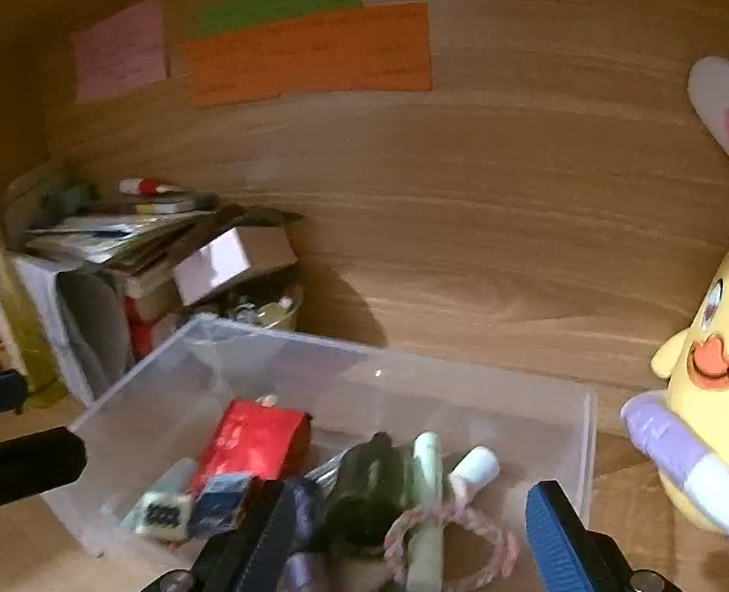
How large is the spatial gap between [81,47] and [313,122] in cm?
31.1

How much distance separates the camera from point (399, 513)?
189mm

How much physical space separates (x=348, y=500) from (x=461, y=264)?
205 millimetres

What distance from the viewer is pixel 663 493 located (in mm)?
229

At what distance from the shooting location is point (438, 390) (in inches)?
10.06

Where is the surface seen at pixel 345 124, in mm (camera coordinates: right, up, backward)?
(-16, 128, -333)

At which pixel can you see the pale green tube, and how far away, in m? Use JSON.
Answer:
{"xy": [428, 517], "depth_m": 0.192}

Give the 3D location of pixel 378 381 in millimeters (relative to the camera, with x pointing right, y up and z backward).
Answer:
(8, -49, -269)

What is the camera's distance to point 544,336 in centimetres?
33.8

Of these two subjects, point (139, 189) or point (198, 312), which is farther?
point (139, 189)

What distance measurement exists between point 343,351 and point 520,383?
10.1 cm

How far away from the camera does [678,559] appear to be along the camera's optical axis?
7.31 inches

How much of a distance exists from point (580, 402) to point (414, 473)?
0.316ft

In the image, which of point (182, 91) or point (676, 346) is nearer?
point (676, 346)

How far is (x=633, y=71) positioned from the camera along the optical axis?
235mm

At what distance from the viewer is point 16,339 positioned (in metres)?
0.332

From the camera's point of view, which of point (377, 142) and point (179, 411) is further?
point (377, 142)

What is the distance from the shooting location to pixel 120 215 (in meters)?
0.355
